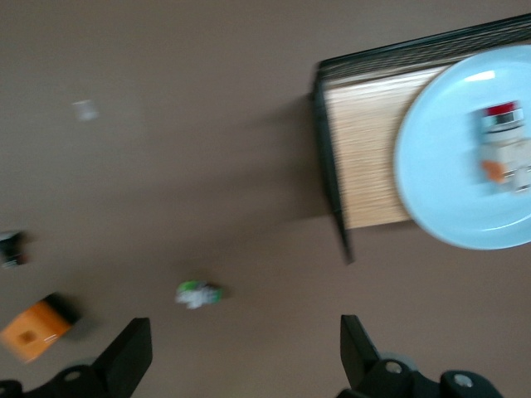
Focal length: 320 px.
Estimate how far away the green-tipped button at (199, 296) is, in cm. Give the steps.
Physical size ≈ 4.5 cm
Edge pixels: (199, 280), (199, 307)
Apparent size = 307 - 280 = 27 px
Depth = focal length * physical size / apparent size = 320 * 4.5 / 27 = 53.3 cm
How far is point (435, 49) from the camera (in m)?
0.279
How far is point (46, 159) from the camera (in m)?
0.528
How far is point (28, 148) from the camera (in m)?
0.526
